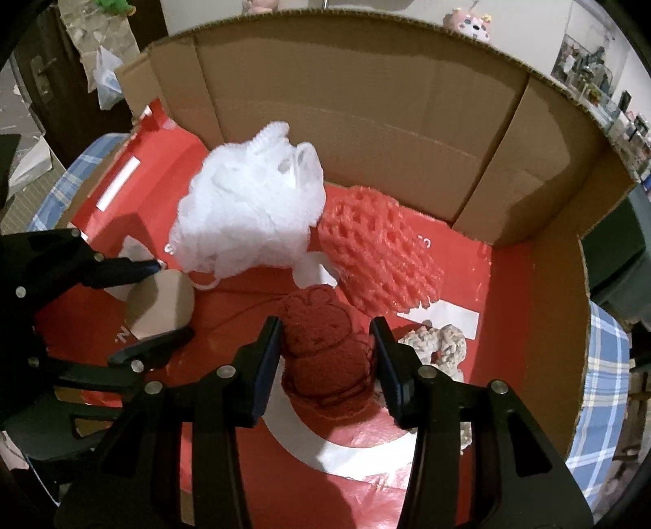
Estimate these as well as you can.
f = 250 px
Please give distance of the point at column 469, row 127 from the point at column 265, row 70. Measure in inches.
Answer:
about 5.1 in
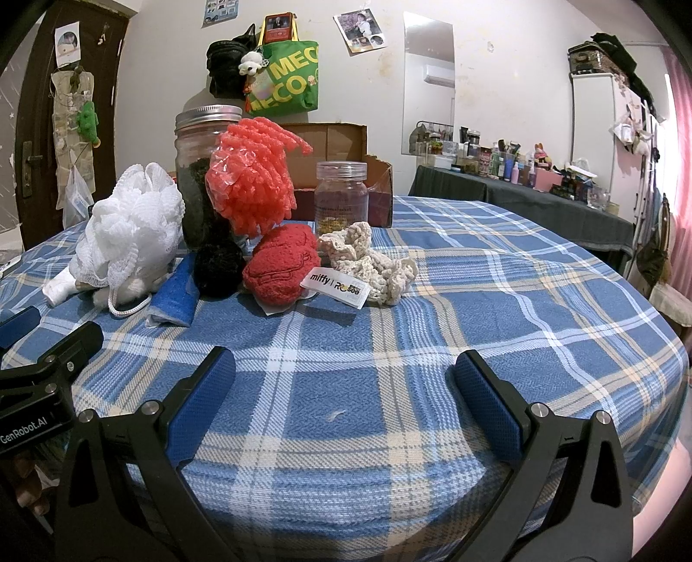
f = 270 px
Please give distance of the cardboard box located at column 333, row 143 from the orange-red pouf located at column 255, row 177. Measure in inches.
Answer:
about 16.2 in
